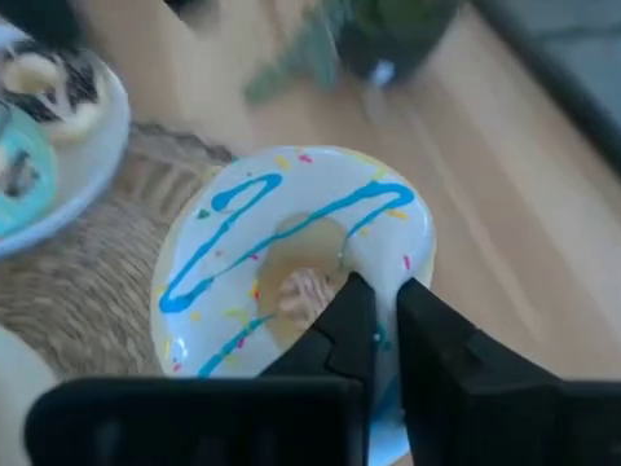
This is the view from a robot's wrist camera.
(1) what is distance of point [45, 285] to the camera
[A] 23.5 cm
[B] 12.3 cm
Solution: [A]
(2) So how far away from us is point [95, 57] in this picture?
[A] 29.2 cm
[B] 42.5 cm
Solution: [A]
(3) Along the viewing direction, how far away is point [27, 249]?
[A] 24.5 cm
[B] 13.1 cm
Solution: [A]
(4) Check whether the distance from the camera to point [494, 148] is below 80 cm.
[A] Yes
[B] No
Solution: [A]
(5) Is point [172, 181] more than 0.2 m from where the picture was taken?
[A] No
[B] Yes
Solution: [B]
